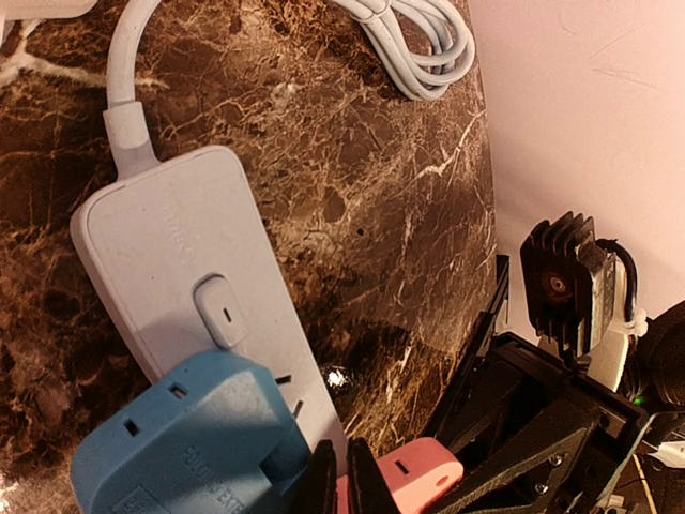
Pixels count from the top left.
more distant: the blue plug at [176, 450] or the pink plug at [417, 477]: The pink plug.
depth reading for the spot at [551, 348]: 16.2 cm.
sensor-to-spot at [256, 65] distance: 12.0 cm.
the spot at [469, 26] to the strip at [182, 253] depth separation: 22.9 cm.
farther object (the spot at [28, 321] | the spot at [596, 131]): The spot at [596, 131].
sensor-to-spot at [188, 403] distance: 6.5 cm.
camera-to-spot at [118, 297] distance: 6.6 cm.
